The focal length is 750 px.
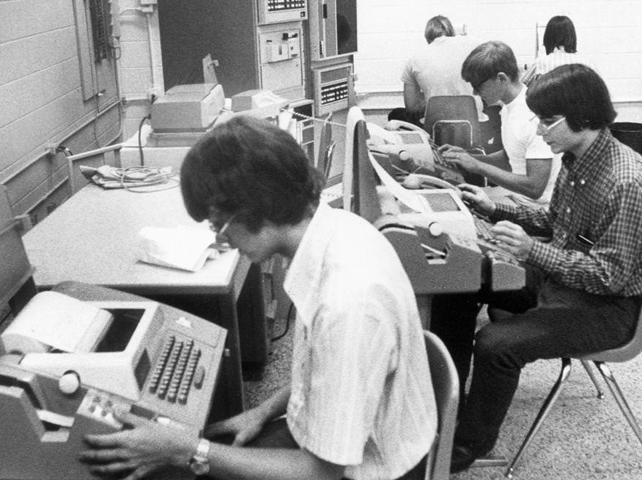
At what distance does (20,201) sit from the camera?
2.71 m

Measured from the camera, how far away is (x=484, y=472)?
7.36 feet

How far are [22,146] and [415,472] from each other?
2.11 meters

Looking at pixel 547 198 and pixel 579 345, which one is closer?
pixel 579 345

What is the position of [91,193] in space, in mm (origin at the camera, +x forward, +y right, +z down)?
(2612, -803, -164)

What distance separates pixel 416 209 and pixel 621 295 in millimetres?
609

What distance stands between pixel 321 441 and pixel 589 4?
5.34 m

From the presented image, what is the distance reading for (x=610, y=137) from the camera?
6.78 feet

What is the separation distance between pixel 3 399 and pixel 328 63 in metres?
3.92

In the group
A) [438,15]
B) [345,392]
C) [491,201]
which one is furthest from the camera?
[438,15]

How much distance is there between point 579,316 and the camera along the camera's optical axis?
2028mm

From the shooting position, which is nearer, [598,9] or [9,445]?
[9,445]

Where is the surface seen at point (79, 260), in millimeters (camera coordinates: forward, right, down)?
(1978, -641, 55)

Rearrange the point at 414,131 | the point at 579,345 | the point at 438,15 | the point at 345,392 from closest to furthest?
the point at 345,392, the point at 579,345, the point at 414,131, the point at 438,15

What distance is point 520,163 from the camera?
9.69ft

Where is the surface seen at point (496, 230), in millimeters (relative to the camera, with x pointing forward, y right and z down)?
(2115, 499, -28)

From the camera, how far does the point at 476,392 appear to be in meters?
2.08

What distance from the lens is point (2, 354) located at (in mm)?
1272

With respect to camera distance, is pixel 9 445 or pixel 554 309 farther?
pixel 554 309

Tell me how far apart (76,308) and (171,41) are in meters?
2.75

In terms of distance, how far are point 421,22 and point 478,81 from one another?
2893 millimetres

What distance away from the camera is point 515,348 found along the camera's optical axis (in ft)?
6.59

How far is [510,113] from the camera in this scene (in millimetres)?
2953
